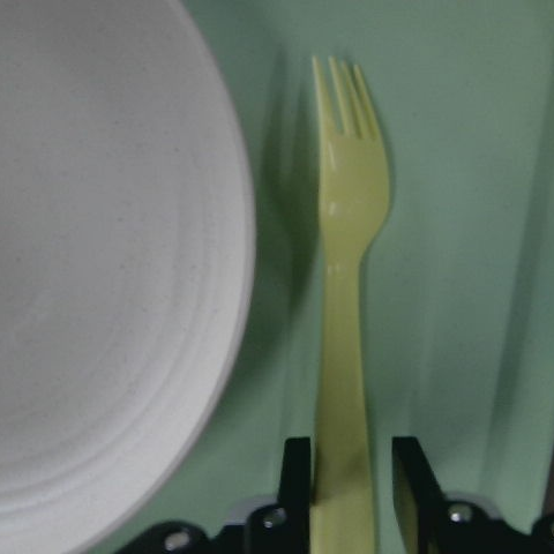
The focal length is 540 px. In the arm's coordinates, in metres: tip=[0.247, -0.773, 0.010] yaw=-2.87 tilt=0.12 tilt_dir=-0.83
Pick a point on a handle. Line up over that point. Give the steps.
Handle: at (347, 473)
Where the gripper would land: (351, 470)
Error right in the image ≈ -0.001 m
Error up in the image ≈ -0.001 m
Image right, in the arm's axes = (cos(yaw), sin(yaw)) = (cos(-2.87), sin(-2.87)) = (-0.963, -0.268)
Image up, in the arm's axes = (-sin(yaw), cos(yaw)) = (0.268, -0.963)
Move = error right * image right + error up * image up = -0.001 * (-0.963, -0.268) + (-0.001) * (0.268, -0.963) = (0.001, 0.001) m
Target = tip + move = (0.247, -0.773) + (0.001, 0.001) = (0.248, -0.772) m
Length of the move = sqrt(0.001^2 + 0.001^2) = 0.001 m
Lined up before moving (within 0.02 m)? 0.001 < 0.02, so yes
